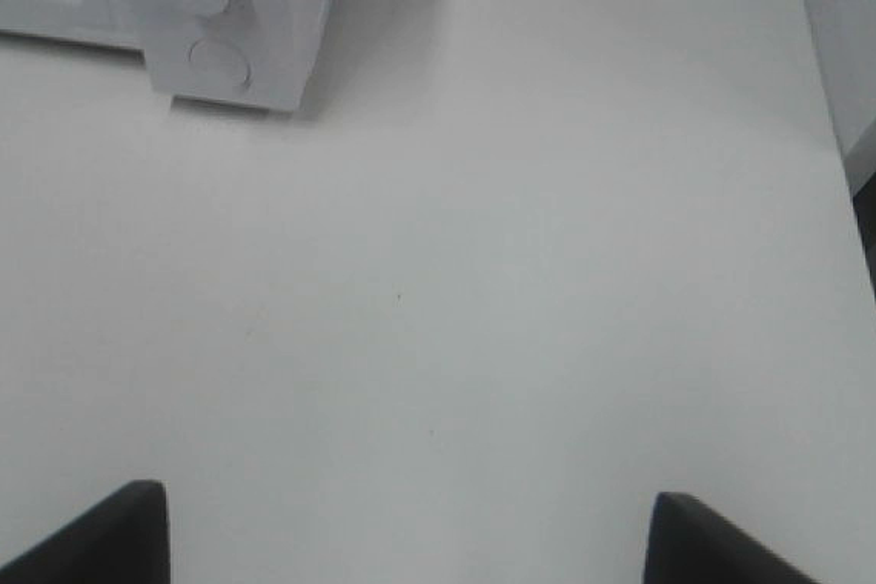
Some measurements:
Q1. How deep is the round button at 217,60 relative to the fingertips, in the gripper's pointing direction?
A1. 38.2 cm

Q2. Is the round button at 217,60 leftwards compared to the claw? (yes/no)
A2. Yes

